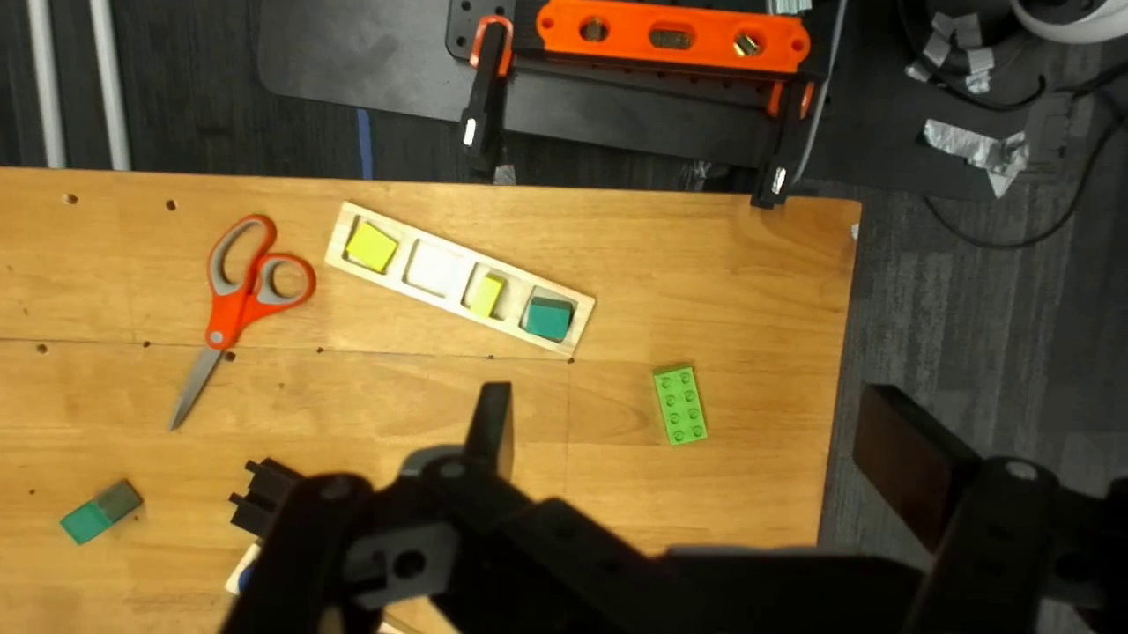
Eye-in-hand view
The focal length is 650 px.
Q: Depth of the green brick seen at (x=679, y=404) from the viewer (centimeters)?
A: 53.5cm, roughly.
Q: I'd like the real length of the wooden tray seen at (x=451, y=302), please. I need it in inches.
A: It's about 8.5in long.
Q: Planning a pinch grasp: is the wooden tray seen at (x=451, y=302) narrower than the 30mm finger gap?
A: No.
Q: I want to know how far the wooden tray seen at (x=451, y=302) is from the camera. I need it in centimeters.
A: 52.9cm, roughly.
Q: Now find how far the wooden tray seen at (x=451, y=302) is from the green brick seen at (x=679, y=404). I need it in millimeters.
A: ~206mm
